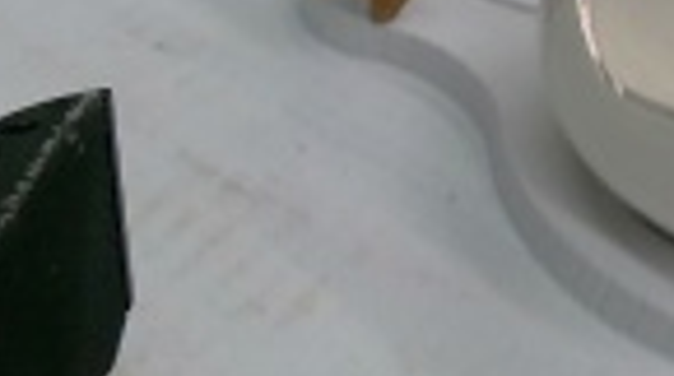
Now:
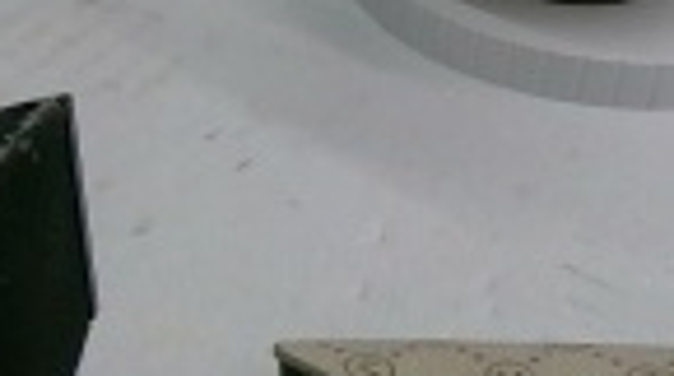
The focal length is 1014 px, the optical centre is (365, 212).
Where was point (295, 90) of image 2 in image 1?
[443, 333]
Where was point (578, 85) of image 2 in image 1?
out of view
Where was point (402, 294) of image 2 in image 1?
out of view
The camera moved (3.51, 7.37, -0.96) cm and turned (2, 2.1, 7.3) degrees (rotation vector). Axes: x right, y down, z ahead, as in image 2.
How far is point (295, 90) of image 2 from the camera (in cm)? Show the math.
Same point in image 1: (443, 333)
Lens distortion: small
With the camera's turn undone = (443, 333) rotated by (-2, -2.1, -7.3) degrees = (423, 360)
Parallax in y = 360 - 90 = 270 px
Pixels from centre = 360 - 212 = 148 px
Depth = (focal length * move down - pixels from centre * move ahead) / parallax = (1014 * 7.37 - 148 * (-0.96)) / 270 = (7473.18 - (-142.08)) / 270 = 7615.26 / 270 = 28.2 cm
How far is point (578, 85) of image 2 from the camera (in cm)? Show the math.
Same point in image 1: out of view, so can't triangulate
Estimated depth ~ 28.1 cm
